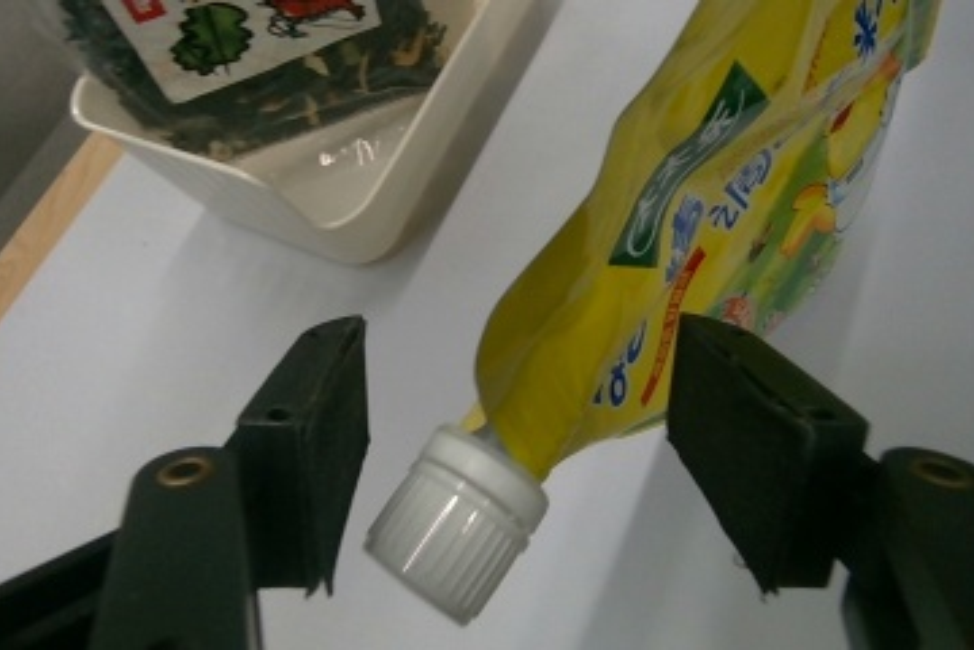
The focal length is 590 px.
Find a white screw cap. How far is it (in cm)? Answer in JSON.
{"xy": [458, 521], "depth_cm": 8.0}
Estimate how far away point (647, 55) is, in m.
0.311
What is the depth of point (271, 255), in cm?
31.9
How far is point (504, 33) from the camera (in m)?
0.313
